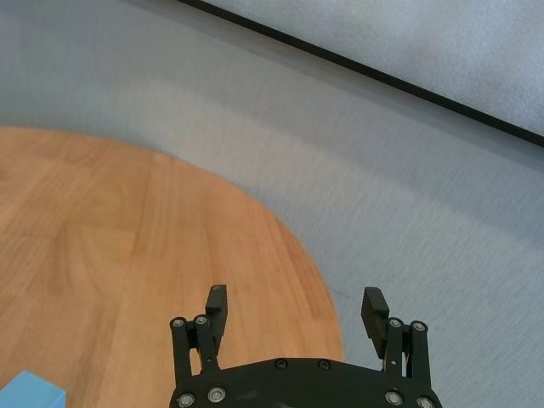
How big is the depth gap between pixel (320, 51) and pixel (323, 394)? I need it in centimetres. Tell me briefly. I'd say 34.7 cm.
Would you say pixel (382, 337) is behind pixel (191, 203), depth-wise, from the camera's view? Write 1 for yes and 0 for no. 0
Check: pixel (218, 135) nearer than 29 cm to camera? Write 1 for yes and 0 for no. 0
Is pixel (245, 114) less than 31 cm from the camera? Write 1 for yes and 0 for no. 0
